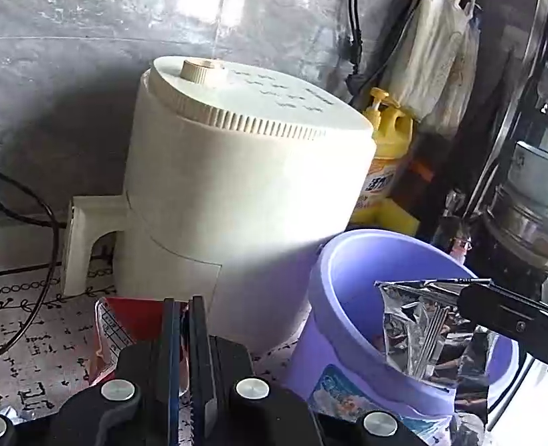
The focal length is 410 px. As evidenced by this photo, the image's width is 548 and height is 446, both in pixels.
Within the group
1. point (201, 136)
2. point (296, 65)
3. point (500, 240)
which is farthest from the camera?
point (500, 240)

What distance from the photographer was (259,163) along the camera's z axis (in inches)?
11.13

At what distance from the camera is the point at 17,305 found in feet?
1.20

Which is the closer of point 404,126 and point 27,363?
point 27,363

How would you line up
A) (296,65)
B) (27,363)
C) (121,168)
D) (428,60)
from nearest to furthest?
(27,363)
(121,168)
(296,65)
(428,60)

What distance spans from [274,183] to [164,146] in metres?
0.08

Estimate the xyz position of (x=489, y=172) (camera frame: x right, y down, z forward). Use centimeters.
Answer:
(44.9, -9.5, 76.0)

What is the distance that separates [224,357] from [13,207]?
0.41m

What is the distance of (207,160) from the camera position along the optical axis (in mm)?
277

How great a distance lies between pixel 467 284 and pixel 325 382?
0.464 feet

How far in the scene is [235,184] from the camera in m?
0.29

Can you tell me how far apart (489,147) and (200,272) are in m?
0.68

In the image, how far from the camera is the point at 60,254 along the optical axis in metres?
0.44

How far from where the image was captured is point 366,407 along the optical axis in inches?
10.56

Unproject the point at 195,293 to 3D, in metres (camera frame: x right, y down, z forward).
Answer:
(-0.064, 0.059, 0.332)

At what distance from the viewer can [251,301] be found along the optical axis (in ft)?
1.17

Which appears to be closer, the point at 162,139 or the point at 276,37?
the point at 162,139

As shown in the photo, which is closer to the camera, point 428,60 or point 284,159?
point 284,159

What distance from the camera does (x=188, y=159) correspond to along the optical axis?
0.28m

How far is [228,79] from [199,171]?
11.8 cm

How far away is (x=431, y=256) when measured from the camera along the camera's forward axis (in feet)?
1.28

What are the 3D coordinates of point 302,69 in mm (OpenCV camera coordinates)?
(48, -216, 561)
